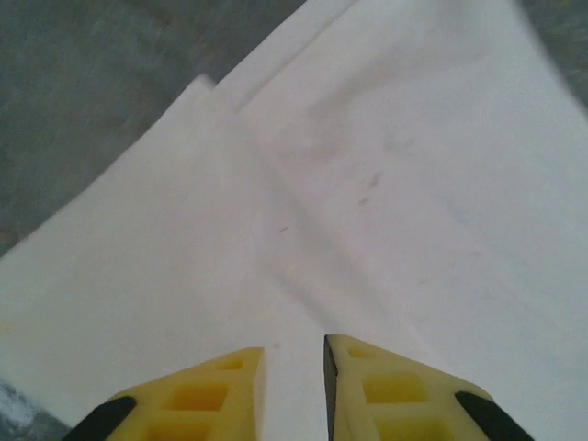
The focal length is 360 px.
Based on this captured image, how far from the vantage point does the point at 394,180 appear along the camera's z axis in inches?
8.17

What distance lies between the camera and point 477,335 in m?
0.21

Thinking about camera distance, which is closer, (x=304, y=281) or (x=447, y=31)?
(x=304, y=281)

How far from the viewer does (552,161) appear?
0.834 ft

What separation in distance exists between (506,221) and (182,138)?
0.675 ft

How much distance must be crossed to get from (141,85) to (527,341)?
0.879ft

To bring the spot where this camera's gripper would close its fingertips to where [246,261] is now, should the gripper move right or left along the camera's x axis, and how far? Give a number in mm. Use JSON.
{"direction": "left", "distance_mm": 22}

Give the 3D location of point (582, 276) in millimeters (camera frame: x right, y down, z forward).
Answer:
(206, 38, 252)

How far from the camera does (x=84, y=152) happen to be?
0.510 ft

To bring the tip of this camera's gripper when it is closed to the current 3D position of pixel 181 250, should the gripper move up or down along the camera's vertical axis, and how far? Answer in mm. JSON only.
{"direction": "up", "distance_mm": 21}

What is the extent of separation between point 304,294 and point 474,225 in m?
0.12

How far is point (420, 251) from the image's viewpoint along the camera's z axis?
0.683 ft

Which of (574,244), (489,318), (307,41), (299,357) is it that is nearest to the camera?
(299,357)

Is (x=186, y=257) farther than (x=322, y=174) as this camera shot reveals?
No

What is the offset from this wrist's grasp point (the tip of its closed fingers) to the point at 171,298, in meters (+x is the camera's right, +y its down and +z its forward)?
(-0.054, 0.000, 0.068)

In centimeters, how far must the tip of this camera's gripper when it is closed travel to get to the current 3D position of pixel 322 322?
9.3

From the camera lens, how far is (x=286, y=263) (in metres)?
0.18

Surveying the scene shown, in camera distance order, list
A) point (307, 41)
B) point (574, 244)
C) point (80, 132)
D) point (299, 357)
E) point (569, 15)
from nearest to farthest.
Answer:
point (80, 132)
point (299, 357)
point (307, 41)
point (574, 244)
point (569, 15)

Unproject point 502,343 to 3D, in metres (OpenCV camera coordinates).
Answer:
(0.131, 0.075, 0.221)

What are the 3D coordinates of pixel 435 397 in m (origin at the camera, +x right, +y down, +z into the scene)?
(0.026, 0.031, 0.064)

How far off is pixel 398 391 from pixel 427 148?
0.18m

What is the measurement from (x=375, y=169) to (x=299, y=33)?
8.6 centimetres

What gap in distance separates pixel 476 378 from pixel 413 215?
4.09 inches

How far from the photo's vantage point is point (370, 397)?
0.07 meters

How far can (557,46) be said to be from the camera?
0.882 feet

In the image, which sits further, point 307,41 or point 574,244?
point 574,244

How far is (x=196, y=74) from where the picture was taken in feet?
0.58
